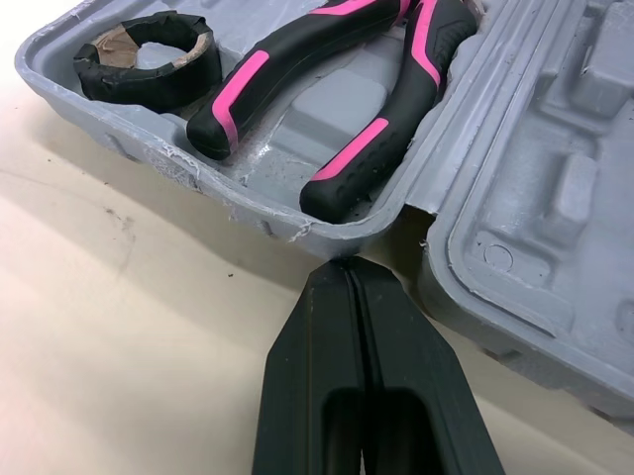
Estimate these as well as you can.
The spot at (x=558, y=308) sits 8 centimetres from the camera.
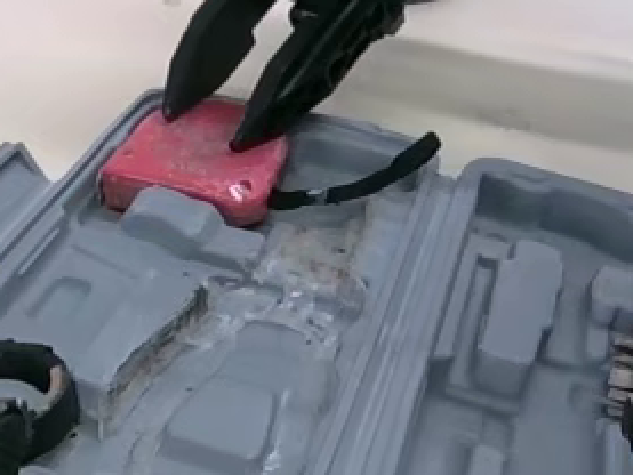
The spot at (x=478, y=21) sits 50 centimetres from the camera.
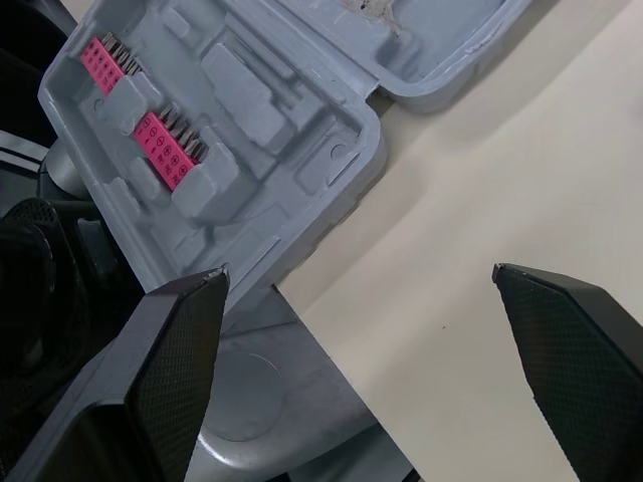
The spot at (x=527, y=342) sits 9 centimetres from the camera.
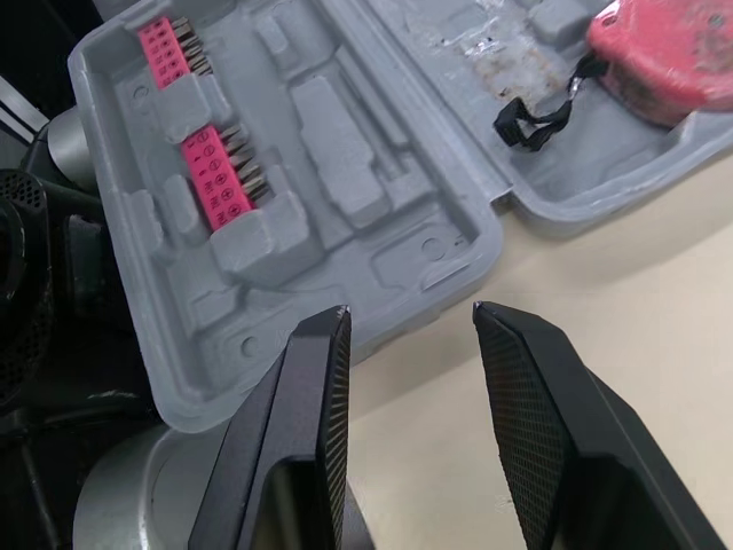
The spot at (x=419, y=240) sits 15 centimetres from the camera.
